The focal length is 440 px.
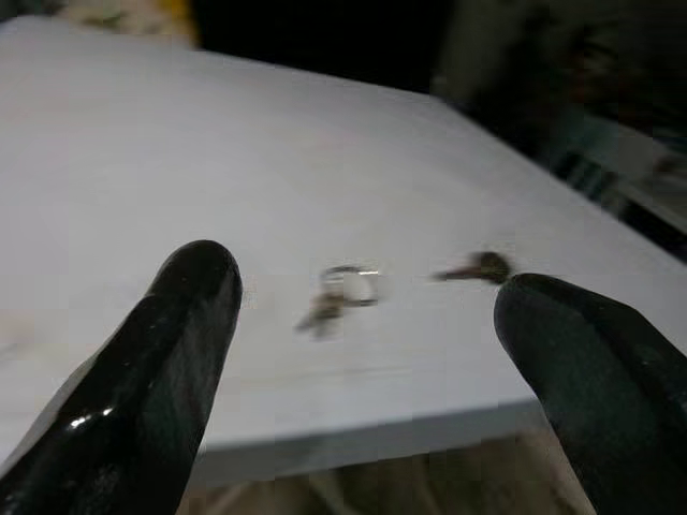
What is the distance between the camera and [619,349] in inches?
2.69

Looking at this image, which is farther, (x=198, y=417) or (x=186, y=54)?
(x=186, y=54)

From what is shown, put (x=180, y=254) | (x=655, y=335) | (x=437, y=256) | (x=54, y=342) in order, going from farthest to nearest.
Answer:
(x=437, y=256) → (x=54, y=342) → (x=180, y=254) → (x=655, y=335)

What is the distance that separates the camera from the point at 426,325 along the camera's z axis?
29.9 centimetres

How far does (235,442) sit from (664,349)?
0.183 metres

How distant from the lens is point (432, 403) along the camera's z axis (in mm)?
247

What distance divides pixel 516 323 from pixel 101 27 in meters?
1.265

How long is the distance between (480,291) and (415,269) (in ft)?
0.175

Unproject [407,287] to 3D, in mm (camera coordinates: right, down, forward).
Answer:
(46, 21, 328)

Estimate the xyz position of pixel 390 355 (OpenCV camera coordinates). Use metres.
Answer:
(0.027, 0.059, 0.269)

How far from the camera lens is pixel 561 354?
0.082m

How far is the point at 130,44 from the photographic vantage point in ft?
2.953

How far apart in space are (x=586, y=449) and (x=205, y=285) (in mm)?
73

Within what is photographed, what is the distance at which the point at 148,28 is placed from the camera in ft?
3.572

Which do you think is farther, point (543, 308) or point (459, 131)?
point (459, 131)

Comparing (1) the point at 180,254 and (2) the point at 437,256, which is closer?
(1) the point at 180,254

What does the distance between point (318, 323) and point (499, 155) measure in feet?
2.334

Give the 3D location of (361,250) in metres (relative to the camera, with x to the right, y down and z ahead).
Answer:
(0.012, -0.007, 0.355)

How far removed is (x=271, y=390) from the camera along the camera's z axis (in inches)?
9.04

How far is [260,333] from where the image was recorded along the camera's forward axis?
0.258 m

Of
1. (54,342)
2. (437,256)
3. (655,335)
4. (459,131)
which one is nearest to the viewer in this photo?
(655,335)

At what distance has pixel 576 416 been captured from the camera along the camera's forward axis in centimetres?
7.8

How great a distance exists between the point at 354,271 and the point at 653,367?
26.8 centimetres
